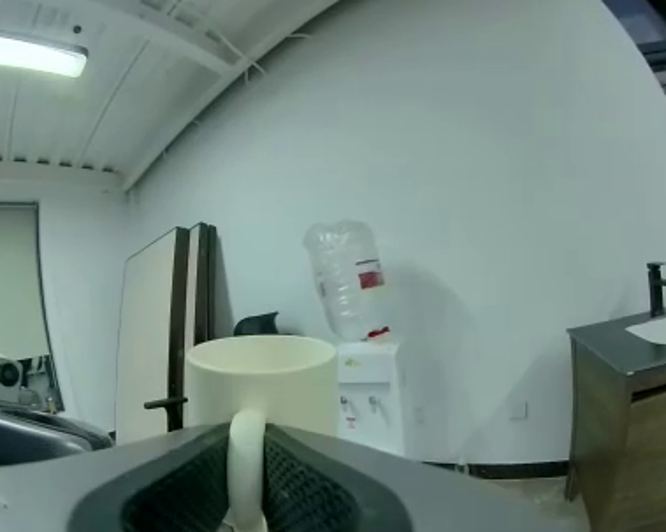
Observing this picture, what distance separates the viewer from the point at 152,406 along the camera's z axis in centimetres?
95.3

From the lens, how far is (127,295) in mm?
1731

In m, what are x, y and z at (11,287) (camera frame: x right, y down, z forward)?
(-2.734, 0.088, 1.220)

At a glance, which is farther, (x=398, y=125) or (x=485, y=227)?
(x=398, y=125)

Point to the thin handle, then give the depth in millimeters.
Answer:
(246, 471), 83 millimeters

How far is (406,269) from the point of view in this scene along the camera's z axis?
128.1 centimetres

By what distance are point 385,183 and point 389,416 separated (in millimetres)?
1030

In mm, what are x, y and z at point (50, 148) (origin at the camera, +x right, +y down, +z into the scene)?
(-2411, -1206, 1443)

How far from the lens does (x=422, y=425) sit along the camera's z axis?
1191 mm

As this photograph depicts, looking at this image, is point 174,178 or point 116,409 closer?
point 116,409

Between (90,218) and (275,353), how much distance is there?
3069 mm

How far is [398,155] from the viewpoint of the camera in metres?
1.30

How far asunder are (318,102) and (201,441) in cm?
174.6

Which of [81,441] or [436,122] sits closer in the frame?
[81,441]

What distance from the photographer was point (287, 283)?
1.57 meters

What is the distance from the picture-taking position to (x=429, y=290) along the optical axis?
1.23 meters

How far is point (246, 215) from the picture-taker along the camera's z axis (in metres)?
1.71

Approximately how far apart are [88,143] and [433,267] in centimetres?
289.3
